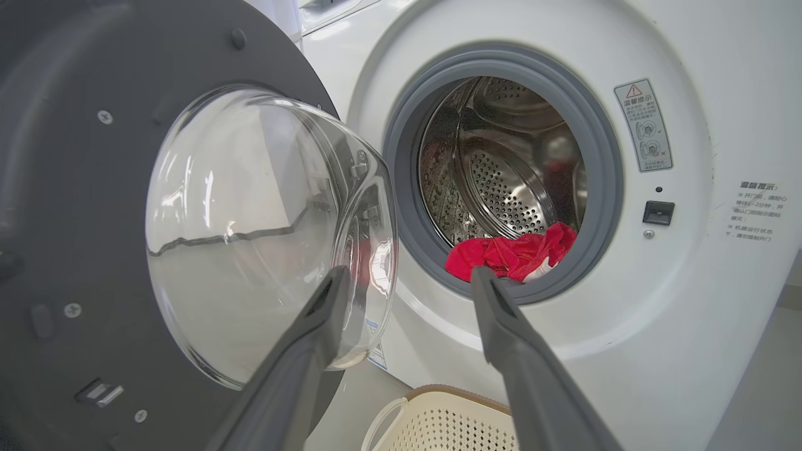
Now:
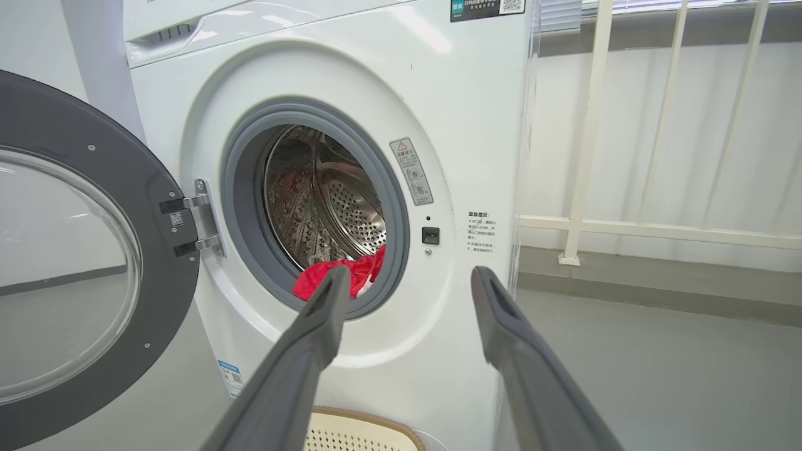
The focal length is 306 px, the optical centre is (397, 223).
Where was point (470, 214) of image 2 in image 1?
[743, 185]
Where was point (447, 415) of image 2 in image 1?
[635, 436]
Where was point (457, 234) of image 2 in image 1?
[711, 213]
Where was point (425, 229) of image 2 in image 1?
[650, 204]
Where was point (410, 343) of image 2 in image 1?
[599, 344]
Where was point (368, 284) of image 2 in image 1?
[545, 268]
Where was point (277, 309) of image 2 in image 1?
[428, 286]
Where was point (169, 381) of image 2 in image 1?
hidden
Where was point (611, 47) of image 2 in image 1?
out of view
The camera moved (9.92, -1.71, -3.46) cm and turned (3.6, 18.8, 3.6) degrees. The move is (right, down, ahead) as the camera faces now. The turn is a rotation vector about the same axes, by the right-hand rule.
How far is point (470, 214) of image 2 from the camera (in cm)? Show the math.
Match in image 1: (743, 185)
Lens distortion: too large to triangulate
Estimated depth ~ 32.7 cm
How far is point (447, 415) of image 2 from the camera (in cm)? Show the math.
Match in image 1: (635, 436)
Lens distortion: too large to triangulate
Estimated depth ~ 42.9 cm
